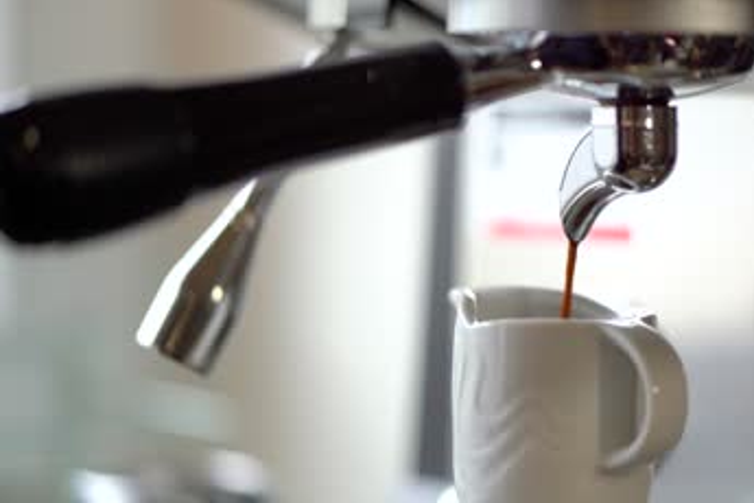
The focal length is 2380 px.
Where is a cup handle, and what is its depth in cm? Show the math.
Pixel: (654, 394)
Endpoints: (648, 326), (650, 462)
Size in the image = √((650 - 648)² + (462 - 326)²) = 136 px
Physical size ≈ 4.2 cm
Depth = focal length × physical size / size in the image = 2380 × 4.2 / 136 = 73.5 cm
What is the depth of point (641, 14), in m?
0.656
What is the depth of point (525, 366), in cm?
74.9
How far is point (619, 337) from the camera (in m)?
0.745
